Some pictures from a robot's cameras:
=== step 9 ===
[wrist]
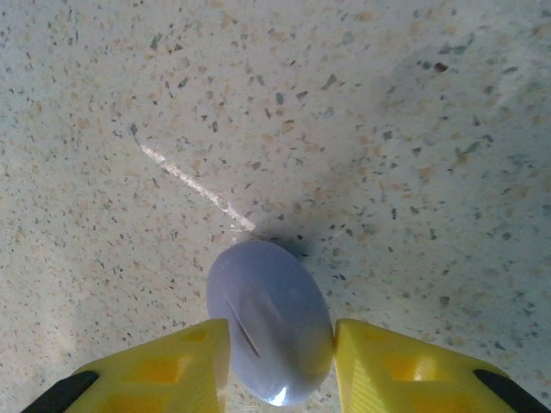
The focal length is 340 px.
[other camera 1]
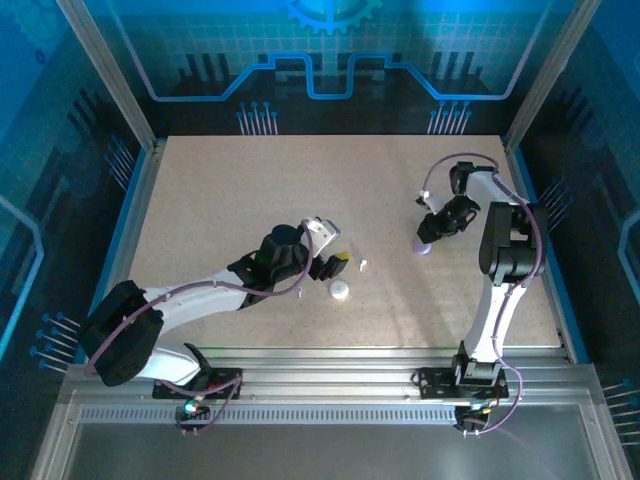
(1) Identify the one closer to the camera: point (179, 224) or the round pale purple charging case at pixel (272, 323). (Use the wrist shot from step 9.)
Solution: The round pale purple charging case at pixel (272, 323)
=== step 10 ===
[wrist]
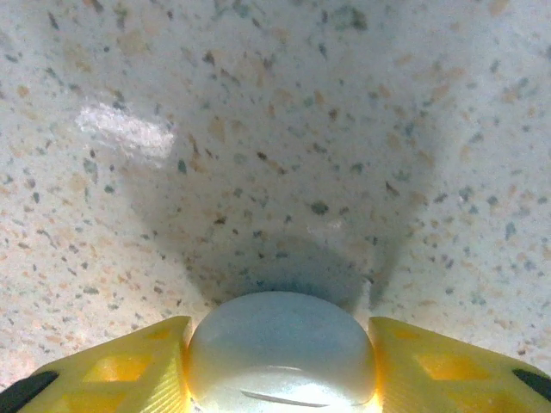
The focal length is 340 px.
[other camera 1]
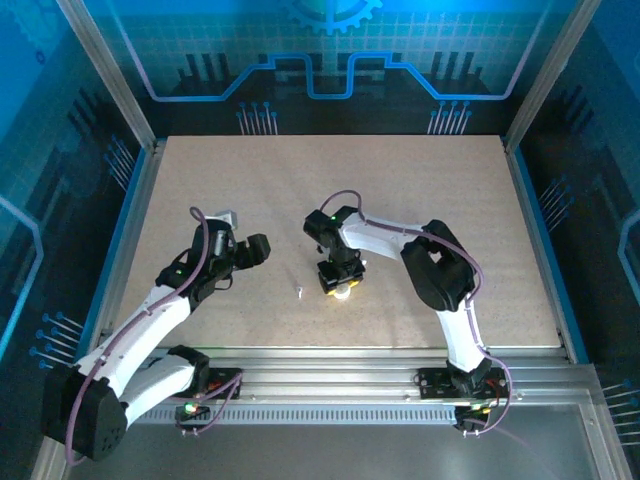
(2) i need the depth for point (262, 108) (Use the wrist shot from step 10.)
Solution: 63 mm
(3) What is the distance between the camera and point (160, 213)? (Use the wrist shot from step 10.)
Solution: 79 mm
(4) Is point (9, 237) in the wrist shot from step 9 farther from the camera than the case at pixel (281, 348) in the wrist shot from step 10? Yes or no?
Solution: Yes
